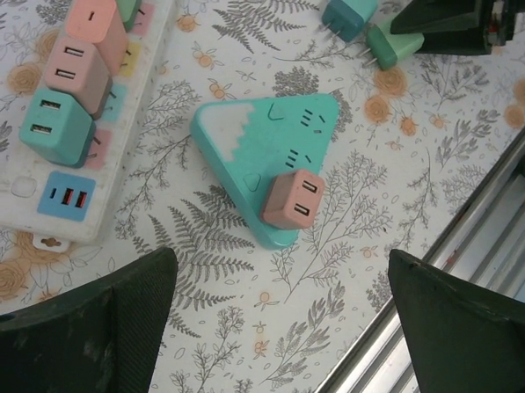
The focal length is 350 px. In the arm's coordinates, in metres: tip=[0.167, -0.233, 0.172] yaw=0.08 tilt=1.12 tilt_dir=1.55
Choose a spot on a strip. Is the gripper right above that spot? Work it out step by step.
Strip: at (53, 189)
Where the gripper would land: (245, 276)
Error right in the picture: about -0.152 m
Error up in the picture: about 0.060 m
Picture right, in the arm's axes = (cos(yaw), sin(yaw)) = (cos(0.08), sin(0.08)) = (0.997, 0.080)
Picture up, in the arm's axes = (-sin(yaw), cos(yaw)) = (-0.080, 0.997)
Move = error right * picture right + error up * picture up = -0.152 * (0.997, 0.080) + 0.060 * (-0.080, 0.997) = (-0.156, 0.048) m
New position = tip + move = (0.167, -0.233) + (-0.156, 0.048) = (0.011, -0.185) m
Length of the move = sqrt((-0.156)^2 + 0.048^2) = 0.163 m
Lined up (within 0.02 m)? 0.163 >= 0.02, so no
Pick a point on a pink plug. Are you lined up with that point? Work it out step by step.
Pink plug: at (295, 199)
Where the gripper would land: (245, 276)
Error right in the picture: about 0.026 m
Error up in the picture: about 0.049 m
Picture right, in the arm's axes = (cos(yaw), sin(yaw)) = (cos(0.08), sin(0.08)) = (0.997, 0.080)
Picture up, in the arm's axes = (-sin(yaw), cos(yaw)) = (-0.080, 0.997)
Move = error right * picture right + error up * picture up = 0.026 * (0.997, 0.080) + 0.049 * (-0.080, 0.997) = (0.022, 0.051) m
New position = tip + move = (0.167, -0.233) + (0.022, 0.051) = (0.189, -0.182) m
Length of the move = sqrt(0.022^2 + 0.051^2) = 0.056 m
Lined up (within 0.02 m)? 0.056 >= 0.02, so no
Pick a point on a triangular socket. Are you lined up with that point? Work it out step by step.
Triangular socket: at (255, 132)
Where the gripper would land: (245, 276)
Error right in the picture: about 0.000 m
Error up in the picture: about 0.115 m
Picture right, in the arm's axes = (cos(yaw), sin(yaw)) = (cos(0.08), sin(0.08)) = (0.997, 0.080)
Picture up, in the arm's axes = (-sin(yaw), cos(yaw)) = (-0.080, 0.997)
Move = error right * picture right + error up * picture up = 0.000 * (0.997, 0.080) + 0.115 * (-0.080, 0.997) = (-0.009, 0.115) m
New position = tip + move = (0.167, -0.233) + (-0.009, 0.115) = (0.158, -0.118) m
Length of the move = sqrt((-0.009)^2 + 0.115^2) = 0.115 m
Lined up (within 0.02 m)? 0.115 >= 0.02, so no
